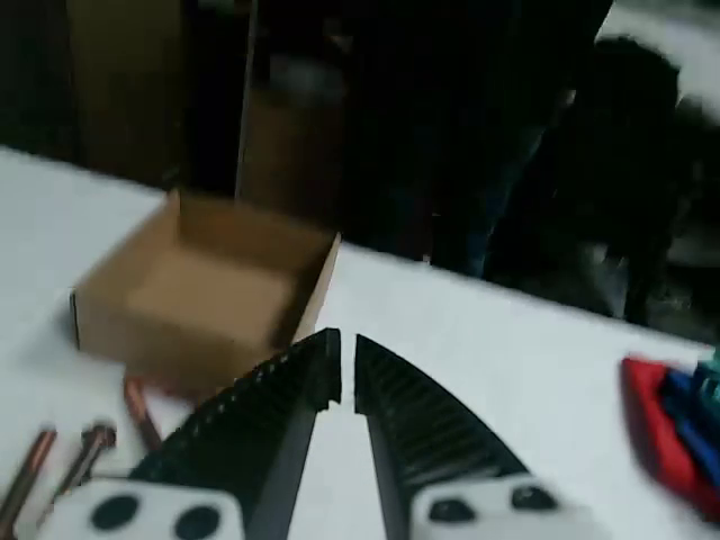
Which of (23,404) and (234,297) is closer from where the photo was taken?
(23,404)

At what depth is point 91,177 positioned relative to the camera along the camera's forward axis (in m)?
0.53

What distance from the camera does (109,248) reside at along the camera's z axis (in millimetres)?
450

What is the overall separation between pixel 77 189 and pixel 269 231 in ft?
0.70

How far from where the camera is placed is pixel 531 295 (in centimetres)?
197.1

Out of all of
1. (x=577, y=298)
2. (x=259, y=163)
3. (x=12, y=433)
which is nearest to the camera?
(x=12, y=433)

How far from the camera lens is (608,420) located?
1.376 ft

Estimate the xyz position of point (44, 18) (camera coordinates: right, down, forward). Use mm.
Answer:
(-611, -472, 943)

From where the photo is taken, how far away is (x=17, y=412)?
0.31 meters

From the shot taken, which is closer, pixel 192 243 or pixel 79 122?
pixel 192 243

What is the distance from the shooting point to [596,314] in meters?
1.96

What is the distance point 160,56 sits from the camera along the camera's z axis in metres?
1.37

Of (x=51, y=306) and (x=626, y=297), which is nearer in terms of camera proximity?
(x=51, y=306)

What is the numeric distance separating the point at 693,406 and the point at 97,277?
46.2 cm

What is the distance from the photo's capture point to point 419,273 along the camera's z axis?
527mm

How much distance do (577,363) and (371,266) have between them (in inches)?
8.51

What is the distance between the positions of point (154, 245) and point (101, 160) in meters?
0.98

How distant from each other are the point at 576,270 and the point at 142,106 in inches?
70.04

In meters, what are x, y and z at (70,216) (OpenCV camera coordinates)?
(-0.279, -0.050, 0.473)

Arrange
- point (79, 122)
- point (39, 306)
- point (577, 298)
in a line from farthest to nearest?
point (577, 298)
point (79, 122)
point (39, 306)

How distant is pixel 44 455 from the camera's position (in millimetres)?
283

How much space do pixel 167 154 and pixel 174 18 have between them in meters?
0.38

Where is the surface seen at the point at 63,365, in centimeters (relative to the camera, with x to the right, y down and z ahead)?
(-20.6, 6.4, 34.2)
